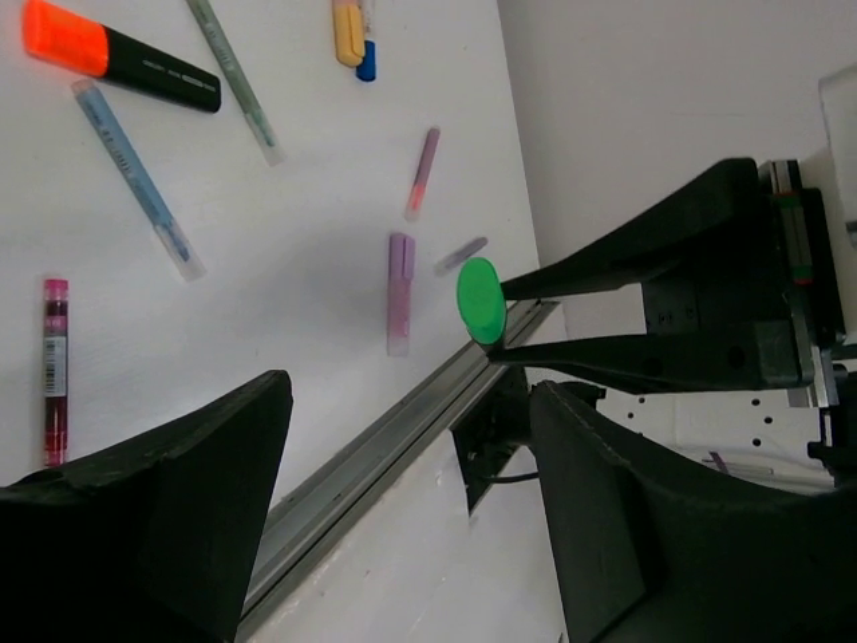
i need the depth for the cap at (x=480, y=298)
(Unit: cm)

18.6

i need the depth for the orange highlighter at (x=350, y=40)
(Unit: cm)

43.9

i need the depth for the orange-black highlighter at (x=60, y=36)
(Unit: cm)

25.7

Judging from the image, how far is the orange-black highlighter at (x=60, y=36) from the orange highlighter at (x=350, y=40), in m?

0.236

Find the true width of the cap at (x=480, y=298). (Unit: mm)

16

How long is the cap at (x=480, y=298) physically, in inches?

1.3

